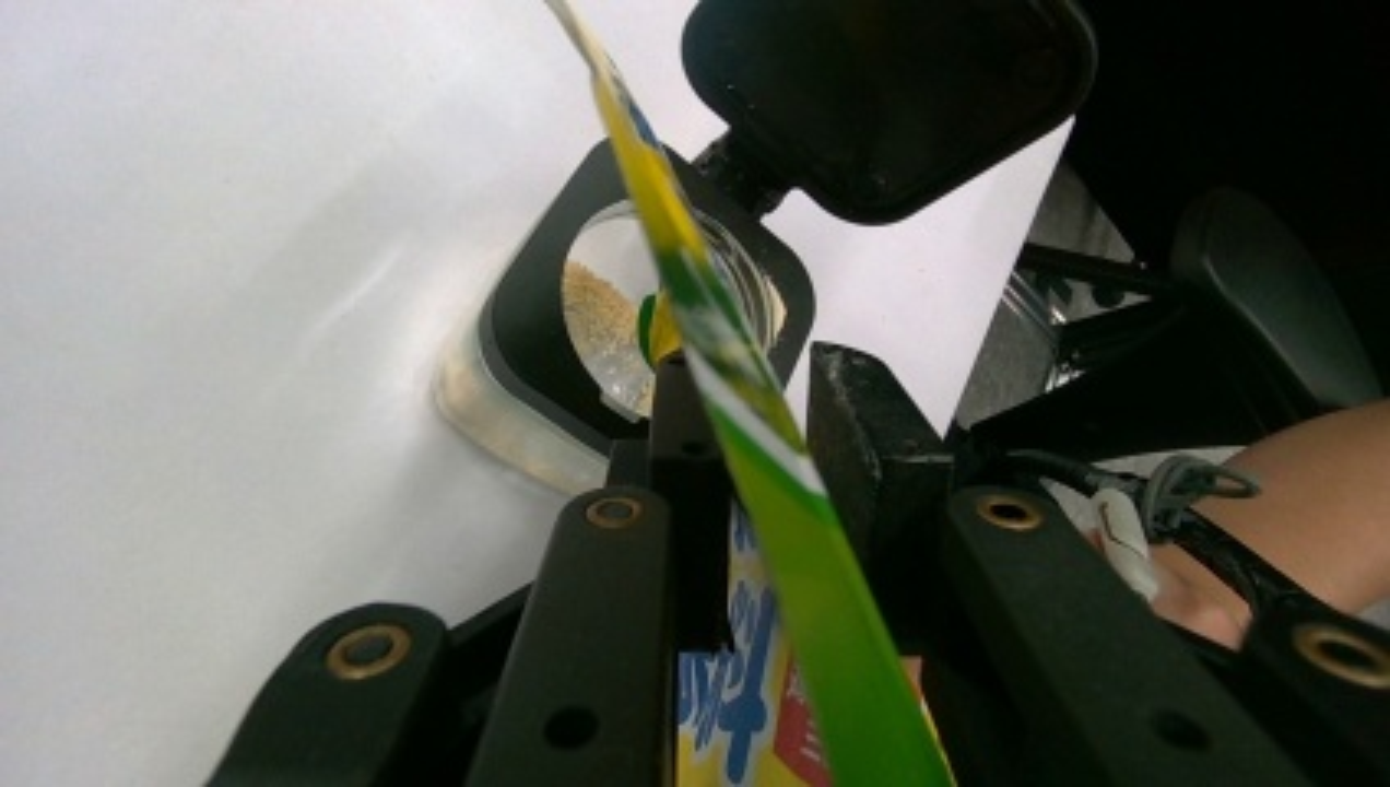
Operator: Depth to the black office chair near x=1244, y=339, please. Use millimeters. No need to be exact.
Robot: ~347 mm
